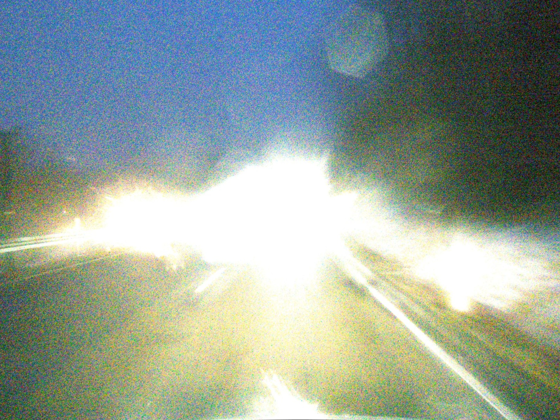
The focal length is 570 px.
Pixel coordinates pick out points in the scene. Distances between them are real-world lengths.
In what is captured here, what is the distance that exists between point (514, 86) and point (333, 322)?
10.4 metres

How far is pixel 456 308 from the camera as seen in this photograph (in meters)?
8.82

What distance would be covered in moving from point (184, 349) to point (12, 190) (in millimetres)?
16904

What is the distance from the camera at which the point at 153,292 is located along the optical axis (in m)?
10.2

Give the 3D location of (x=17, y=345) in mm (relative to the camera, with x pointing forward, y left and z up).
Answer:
(6287, 2872, -1418)

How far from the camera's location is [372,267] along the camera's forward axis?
1418cm

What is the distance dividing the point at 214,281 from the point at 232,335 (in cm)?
504

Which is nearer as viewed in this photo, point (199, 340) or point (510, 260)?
point (199, 340)

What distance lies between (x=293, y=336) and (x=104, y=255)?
39.8ft

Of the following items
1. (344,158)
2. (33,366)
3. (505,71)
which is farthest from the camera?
(344,158)

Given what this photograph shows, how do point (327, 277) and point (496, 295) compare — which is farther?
point (327, 277)

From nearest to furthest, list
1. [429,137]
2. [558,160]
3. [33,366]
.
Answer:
[33,366]
[558,160]
[429,137]

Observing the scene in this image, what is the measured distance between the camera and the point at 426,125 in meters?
26.7

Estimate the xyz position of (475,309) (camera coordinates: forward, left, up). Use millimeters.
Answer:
(8638, -3019, -1461)

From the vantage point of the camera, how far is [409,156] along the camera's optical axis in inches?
1172

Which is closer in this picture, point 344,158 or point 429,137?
point 429,137

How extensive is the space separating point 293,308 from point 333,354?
9.09 ft

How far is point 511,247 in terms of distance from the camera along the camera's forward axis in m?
11.4

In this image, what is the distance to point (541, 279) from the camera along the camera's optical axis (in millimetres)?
8949

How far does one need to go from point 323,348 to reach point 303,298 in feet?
10.7

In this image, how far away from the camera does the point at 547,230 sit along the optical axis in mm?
11378

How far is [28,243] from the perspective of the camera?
1394 centimetres

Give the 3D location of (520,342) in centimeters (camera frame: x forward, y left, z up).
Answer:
(638, -274, -144)
